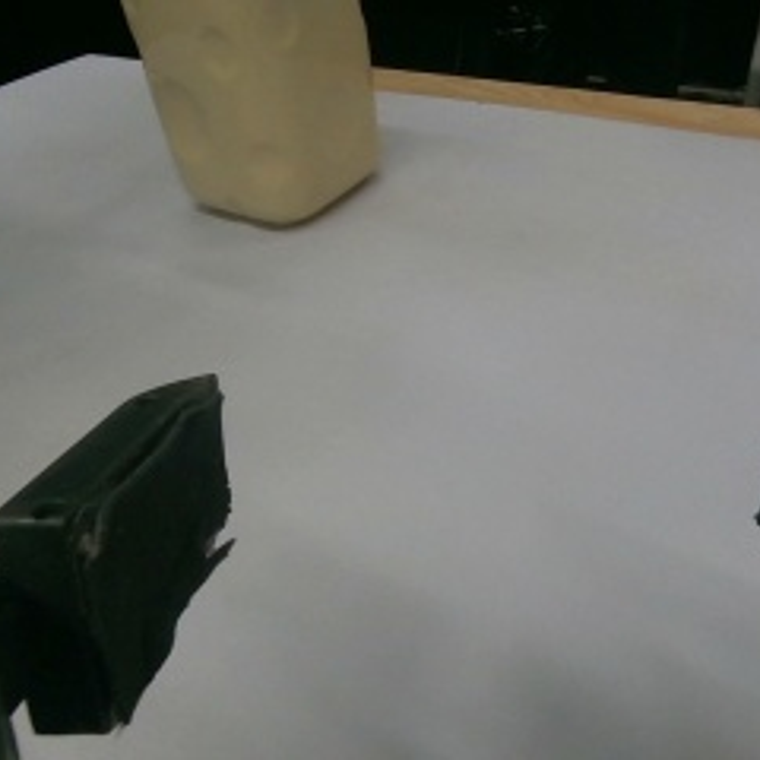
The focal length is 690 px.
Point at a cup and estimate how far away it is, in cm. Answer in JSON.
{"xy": [264, 109], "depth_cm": 28.5}
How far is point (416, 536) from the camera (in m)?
0.189
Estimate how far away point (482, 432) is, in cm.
21.7
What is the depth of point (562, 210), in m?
0.321
